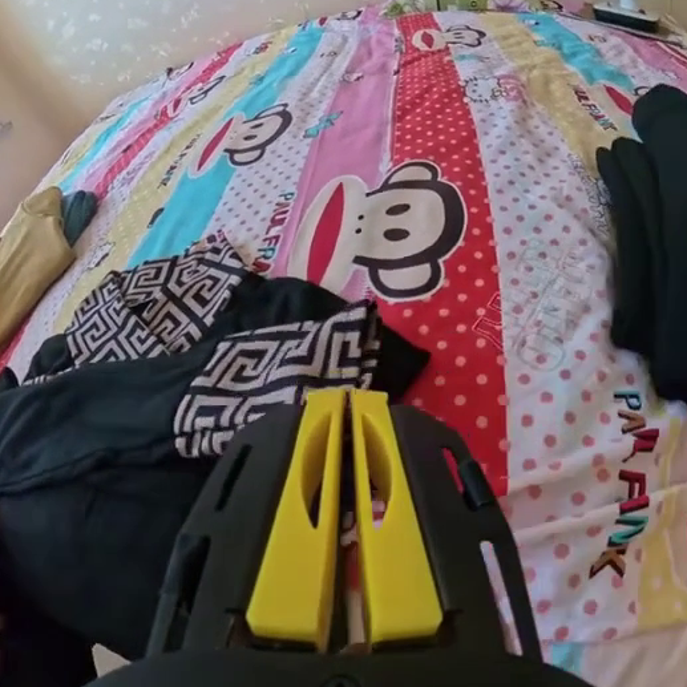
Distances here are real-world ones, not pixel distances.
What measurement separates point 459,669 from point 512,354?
23.1 centimetres

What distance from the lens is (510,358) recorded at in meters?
0.242

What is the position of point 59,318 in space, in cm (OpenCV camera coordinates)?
(-40.8, -5.2, 44.9)

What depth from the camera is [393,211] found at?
0.368m

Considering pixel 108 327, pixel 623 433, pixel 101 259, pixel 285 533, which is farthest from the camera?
pixel 101 259

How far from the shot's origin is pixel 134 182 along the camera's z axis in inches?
24.20

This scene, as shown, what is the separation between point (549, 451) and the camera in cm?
19.3

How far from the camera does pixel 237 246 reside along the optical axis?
41.4 centimetres

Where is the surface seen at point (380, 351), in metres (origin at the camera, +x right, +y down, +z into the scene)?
(0.024, 0.005, 0.244)

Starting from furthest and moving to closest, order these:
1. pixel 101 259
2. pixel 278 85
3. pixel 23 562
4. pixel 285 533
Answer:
pixel 278 85, pixel 101 259, pixel 23 562, pixel 285 533

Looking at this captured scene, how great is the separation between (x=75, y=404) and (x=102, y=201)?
0.531m

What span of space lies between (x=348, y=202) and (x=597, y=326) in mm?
276

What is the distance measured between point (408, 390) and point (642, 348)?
0.173 m

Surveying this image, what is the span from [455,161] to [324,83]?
428 mm

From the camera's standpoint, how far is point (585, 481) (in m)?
0.172

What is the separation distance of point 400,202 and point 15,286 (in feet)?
2.091

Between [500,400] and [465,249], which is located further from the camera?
[465,249]

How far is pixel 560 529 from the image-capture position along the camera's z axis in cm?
15.4

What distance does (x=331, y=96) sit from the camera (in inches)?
23.48

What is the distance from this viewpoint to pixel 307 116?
562 mm

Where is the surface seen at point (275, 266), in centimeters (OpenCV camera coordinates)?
(-6.9, -8.0, 38.0)

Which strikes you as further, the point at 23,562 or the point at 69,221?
the point at 69,221

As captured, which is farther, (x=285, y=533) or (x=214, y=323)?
(x=214, y=323)
